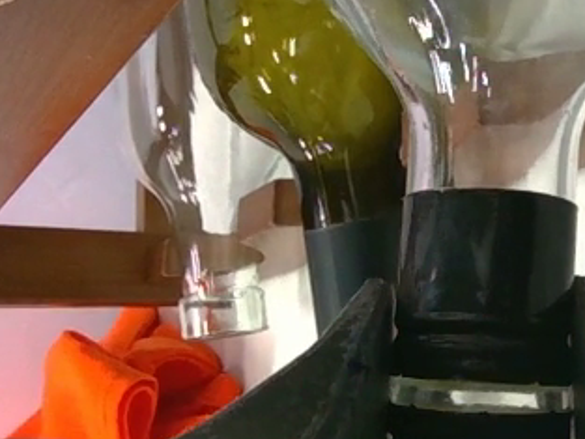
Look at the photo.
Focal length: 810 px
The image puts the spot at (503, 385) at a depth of 12 centimeters.
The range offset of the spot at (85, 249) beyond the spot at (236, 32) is 13 centimeters.
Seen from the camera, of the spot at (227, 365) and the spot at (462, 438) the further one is the spot at (227, 365).
